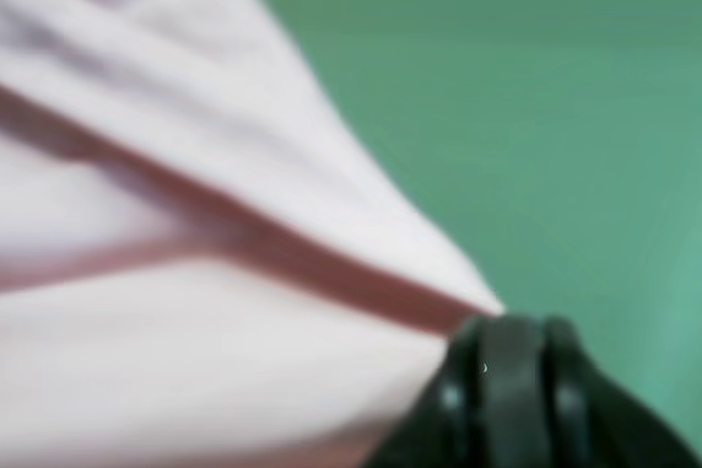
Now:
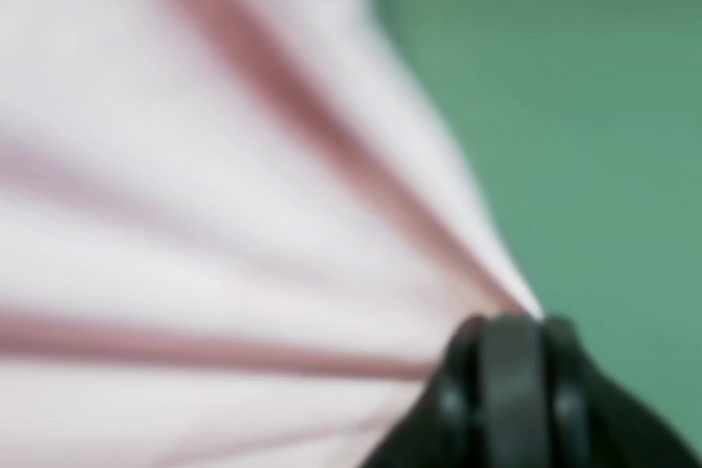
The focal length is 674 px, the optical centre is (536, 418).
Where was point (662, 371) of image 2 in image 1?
[648, 308]
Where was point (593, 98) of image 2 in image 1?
[613, 116]
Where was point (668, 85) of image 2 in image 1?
[664, 114]
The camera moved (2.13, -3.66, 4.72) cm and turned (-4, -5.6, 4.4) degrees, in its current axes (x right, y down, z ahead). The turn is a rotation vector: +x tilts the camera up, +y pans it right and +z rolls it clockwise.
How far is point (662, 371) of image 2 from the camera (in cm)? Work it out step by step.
Match in image 1: (648, 308)
Lens distortion: small
With the camera's turn undone = (648, 308) rotated by (4, 5.6, -4.4) degrees = (708, 245)
Disparity in y = 245 − 371 = -126 px
Pixels from centre = 245 − 418 = -173 px
Depth = (focal length × move down − pixels from centre × move ahead) / disparity = (674 × (-3.66) − (-173) × 4.72) / (-126) = (-2466.84 − (-816.56)) / (-126) = -1650.28 / (-126) = 13.1 cm
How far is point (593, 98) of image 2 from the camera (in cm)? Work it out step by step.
Match in image 1: (613, 116)
Lens distortion: small
With the camera's turn undone = (613, 116) rotated by (4, 5.6, -4.4) degrees = (658, 45)
Disparity in x = 658 − 593 = 65 px
Pixels from centre = 658 − 536 = 122 px
Depth = (focal length × move right − pixels from centre × move ahead) / disparity = (674 × 2.13 − 122 × 4.72) / 65 = (1435.62 − 575.84) / 65 = 859.78 / 65 = 13.2 cm
